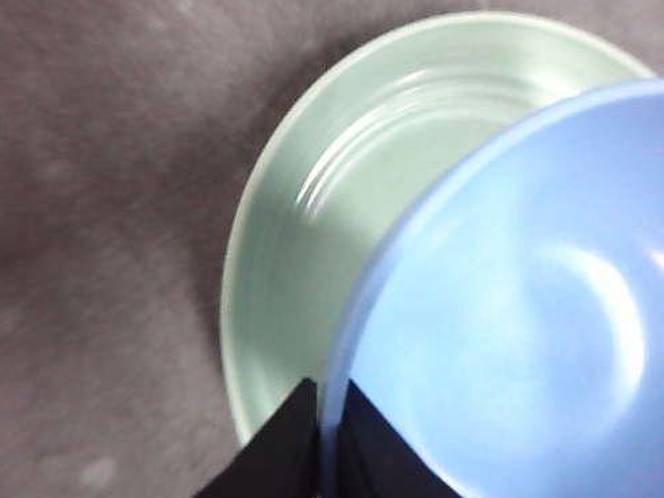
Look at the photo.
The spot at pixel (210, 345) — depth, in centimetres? 19.4 cm.
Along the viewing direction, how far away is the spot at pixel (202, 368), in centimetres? 19.3 cm.
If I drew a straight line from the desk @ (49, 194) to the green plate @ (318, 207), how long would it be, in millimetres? 82 mm.
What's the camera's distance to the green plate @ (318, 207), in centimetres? 19.9 cm.
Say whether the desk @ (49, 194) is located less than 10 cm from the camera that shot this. No.
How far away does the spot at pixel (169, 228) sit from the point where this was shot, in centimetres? 19.5 cm.
